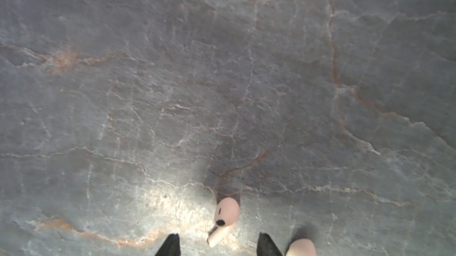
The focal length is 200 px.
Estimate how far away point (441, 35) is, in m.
0.10
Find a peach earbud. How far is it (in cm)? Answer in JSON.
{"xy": [227, 213], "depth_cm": 11.6}
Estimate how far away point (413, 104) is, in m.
0.10
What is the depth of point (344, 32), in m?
0.10
